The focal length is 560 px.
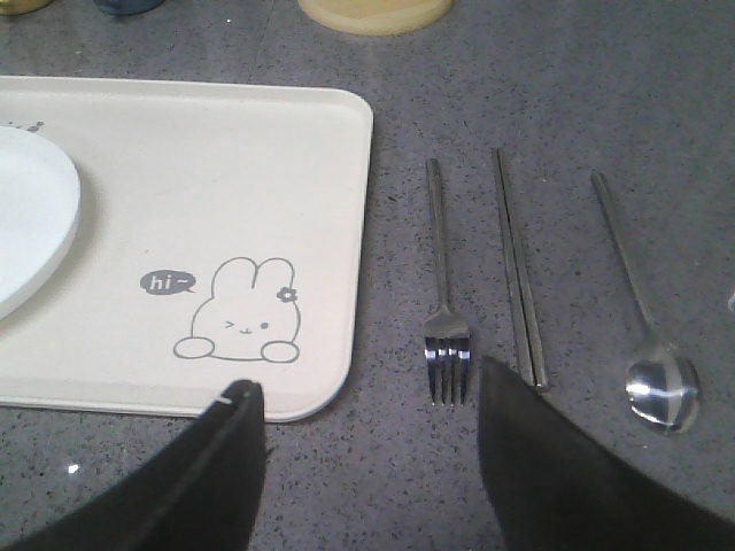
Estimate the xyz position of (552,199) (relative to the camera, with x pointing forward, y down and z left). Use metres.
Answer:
(0.373, -0.041, -0.124)

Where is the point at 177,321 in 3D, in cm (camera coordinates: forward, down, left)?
(31.6, 3.3, 10.4)

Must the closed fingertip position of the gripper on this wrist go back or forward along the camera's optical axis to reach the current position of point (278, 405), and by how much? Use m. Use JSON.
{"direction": "forward", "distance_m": 0.167}

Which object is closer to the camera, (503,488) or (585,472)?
(585,472)

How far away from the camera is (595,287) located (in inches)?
12.94

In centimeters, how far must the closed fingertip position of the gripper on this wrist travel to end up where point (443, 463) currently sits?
16.8

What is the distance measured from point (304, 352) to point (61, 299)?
147mm

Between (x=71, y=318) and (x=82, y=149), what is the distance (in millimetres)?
148

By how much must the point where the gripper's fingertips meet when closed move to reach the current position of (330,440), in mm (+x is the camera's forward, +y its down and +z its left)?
(159, 55, 19)

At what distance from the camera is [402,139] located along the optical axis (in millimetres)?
413

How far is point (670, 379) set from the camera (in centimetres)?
29.1

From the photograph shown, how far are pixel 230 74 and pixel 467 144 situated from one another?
20.5cm

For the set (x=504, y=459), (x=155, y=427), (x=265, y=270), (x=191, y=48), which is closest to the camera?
(x=504, y=459)

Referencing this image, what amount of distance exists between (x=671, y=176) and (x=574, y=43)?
0.549ft

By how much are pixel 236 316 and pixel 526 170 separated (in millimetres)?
219

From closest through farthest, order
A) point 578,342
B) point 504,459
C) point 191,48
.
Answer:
point 504,459 < point 578,342 < point 191,48

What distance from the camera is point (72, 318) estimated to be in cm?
31.9

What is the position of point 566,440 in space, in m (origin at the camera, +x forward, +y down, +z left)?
(0.085, 0.027, -0.030)

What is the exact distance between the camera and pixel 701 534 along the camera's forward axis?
0.06 m

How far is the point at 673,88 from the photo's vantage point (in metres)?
0.45

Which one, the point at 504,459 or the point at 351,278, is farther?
the point at 351,278

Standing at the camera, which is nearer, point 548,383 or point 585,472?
point 585,472

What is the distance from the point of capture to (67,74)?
46.9 centimetres

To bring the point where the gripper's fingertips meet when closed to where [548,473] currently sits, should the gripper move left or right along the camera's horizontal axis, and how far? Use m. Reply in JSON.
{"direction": "right", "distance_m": 0.023}

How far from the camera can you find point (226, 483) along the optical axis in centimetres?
8.9

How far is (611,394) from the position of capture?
0.946ft

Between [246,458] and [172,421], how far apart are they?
20.3cm
